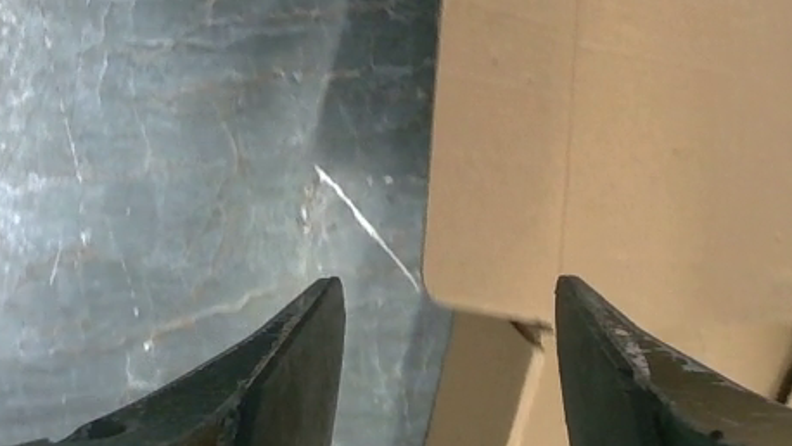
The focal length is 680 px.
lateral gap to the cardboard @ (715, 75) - 10.2 centimeters right
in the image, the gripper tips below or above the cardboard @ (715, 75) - below
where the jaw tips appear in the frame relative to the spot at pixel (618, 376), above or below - above
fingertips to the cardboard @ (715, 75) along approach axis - 11.7 centimeters
